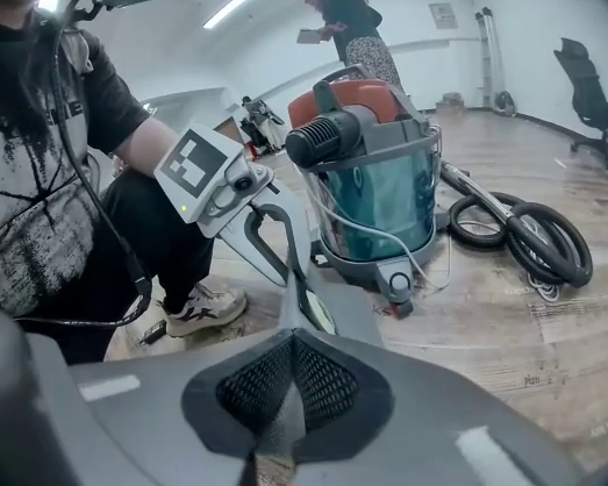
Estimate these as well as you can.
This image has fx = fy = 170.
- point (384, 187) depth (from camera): 0.29 m.
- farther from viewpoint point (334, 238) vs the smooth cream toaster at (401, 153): No smooth cream toaster in this image.
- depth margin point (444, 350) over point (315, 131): 0.07 m.
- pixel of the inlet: (323, 141)
